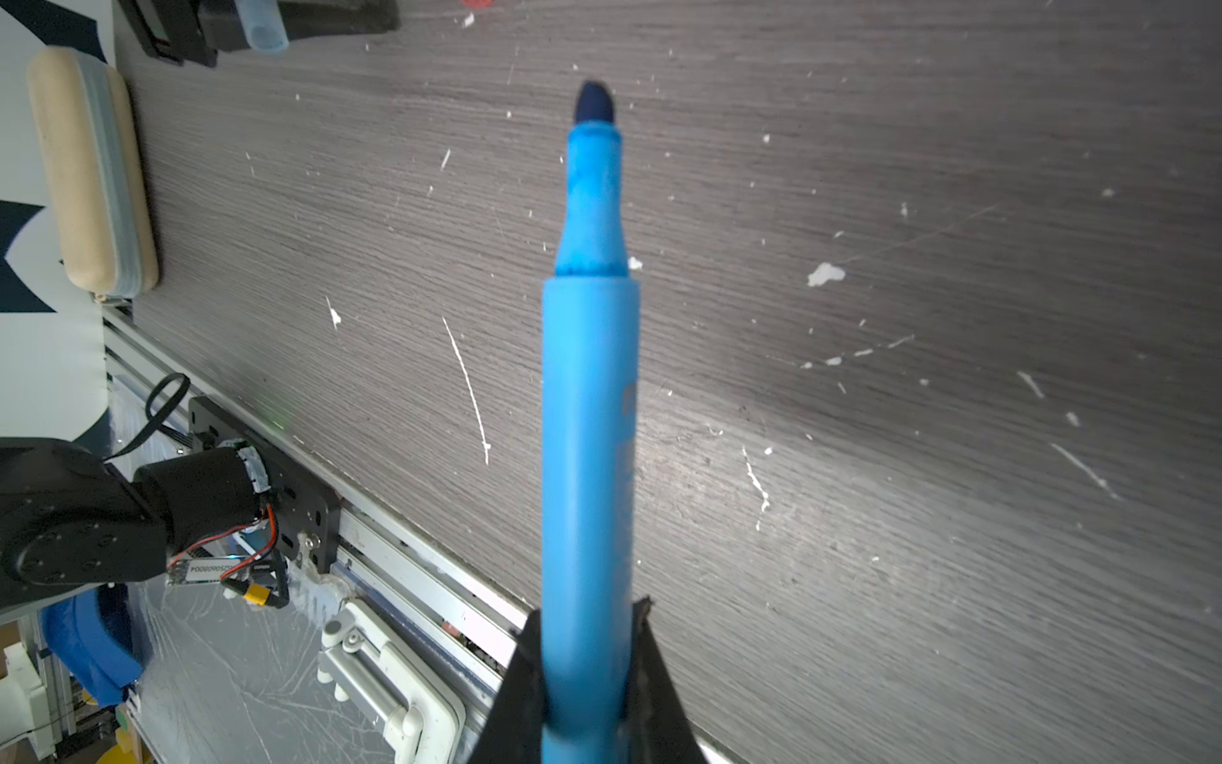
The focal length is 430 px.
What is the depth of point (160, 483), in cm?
28.4
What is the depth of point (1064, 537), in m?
0.129
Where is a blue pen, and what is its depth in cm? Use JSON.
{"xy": [592, 295], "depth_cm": 5.9}
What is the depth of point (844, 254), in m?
0.145
